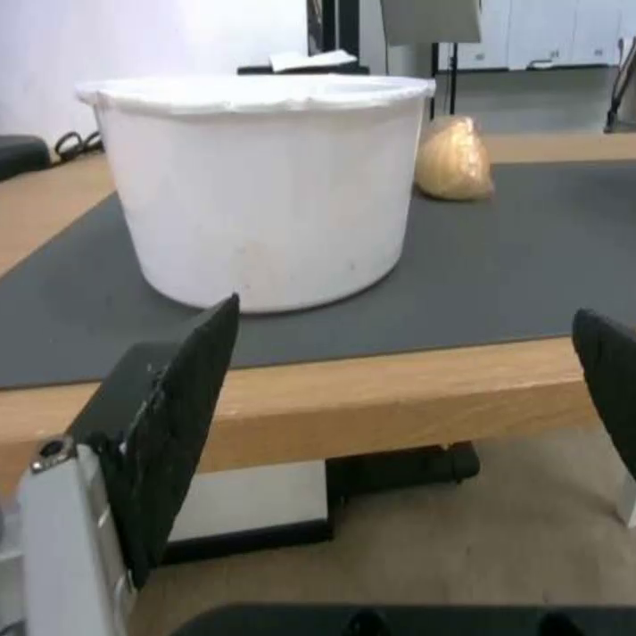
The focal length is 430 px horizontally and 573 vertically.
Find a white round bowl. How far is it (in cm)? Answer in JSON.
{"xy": [254, 188], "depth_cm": 22.5}
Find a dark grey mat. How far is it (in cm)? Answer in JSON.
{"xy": [567, 250], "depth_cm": 35.3}
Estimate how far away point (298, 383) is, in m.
0.223
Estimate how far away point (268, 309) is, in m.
0.262
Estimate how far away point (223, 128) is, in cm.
20.9
